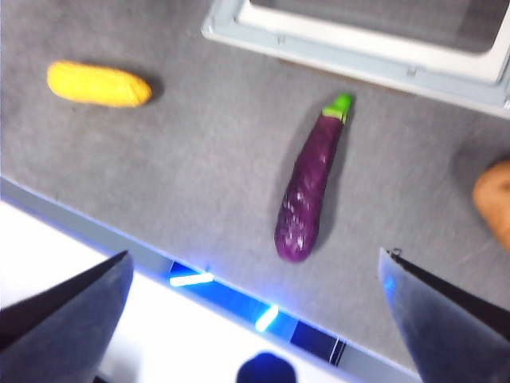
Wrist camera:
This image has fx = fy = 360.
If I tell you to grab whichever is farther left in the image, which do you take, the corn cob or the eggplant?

the corn cob

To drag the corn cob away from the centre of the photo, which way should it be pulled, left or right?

left

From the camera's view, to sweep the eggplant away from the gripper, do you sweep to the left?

no

